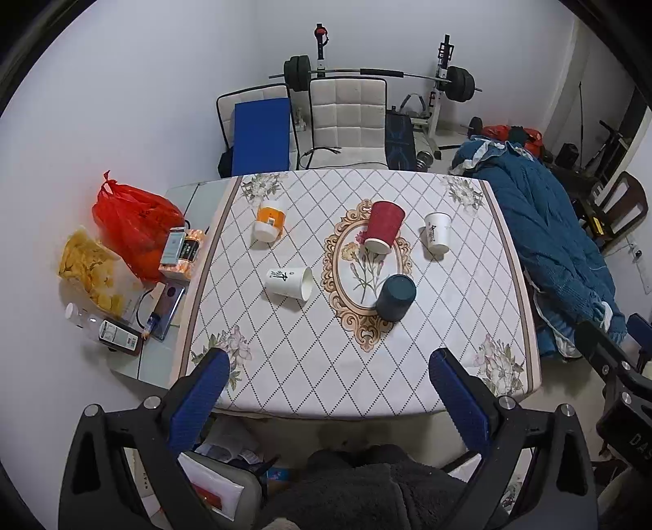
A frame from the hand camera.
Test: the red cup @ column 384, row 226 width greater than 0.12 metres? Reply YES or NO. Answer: NO
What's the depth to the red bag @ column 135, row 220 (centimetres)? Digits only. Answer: 50.2
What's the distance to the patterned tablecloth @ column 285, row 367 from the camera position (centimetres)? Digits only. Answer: 48.0
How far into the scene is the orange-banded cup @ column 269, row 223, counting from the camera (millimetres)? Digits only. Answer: 574
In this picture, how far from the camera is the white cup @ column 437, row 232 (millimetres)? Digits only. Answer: 543
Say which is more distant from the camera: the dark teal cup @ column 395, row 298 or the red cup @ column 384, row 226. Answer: red cup
